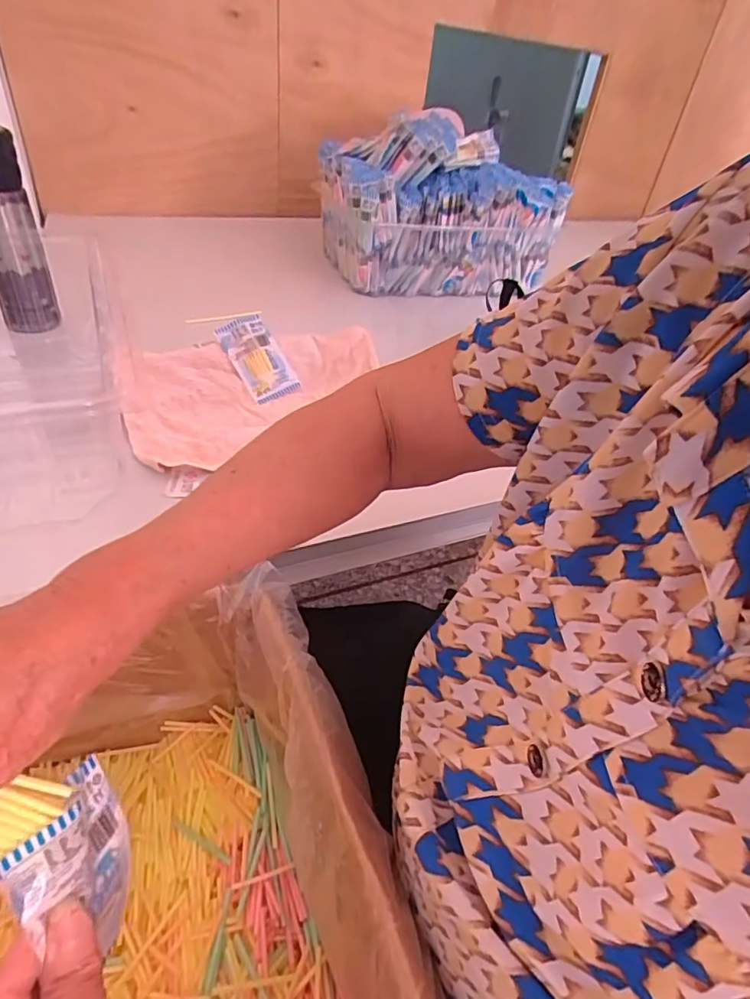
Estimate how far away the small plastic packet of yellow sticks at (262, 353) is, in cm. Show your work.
Edges: (231, 319), (280, 398)
Real span ~ 11.3 cm
Span in pixels = sqrt((280 - 231)**2 + (398 - 319)**2) = 93 px
Focal length ~ 540 px
Distance from the camera = focal length * real span / span in pixels = 540 * 11.3 / 93 = 65.6 cm
